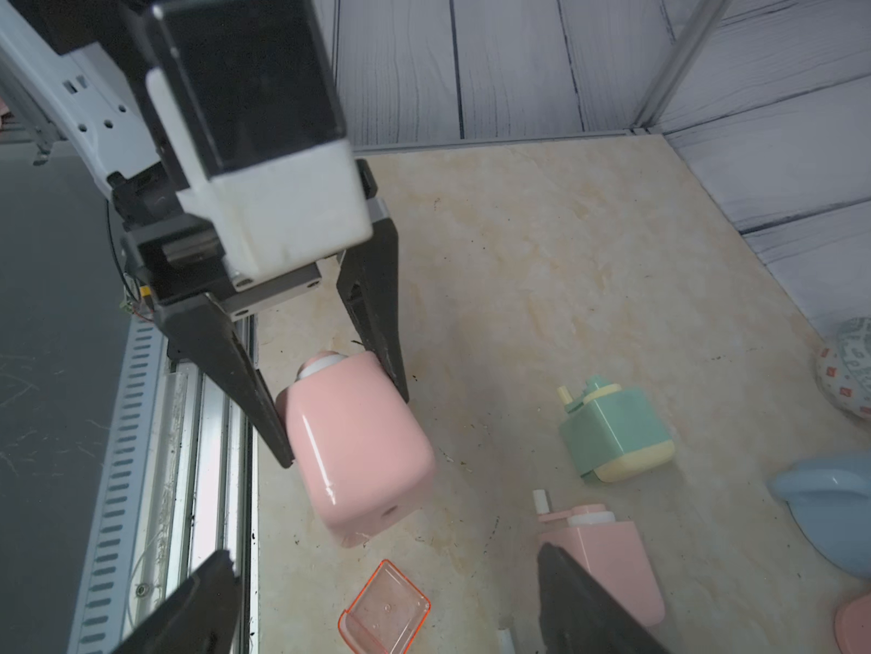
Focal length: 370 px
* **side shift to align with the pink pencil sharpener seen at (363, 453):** 1cm left
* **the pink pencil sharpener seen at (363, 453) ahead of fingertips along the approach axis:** 5cm
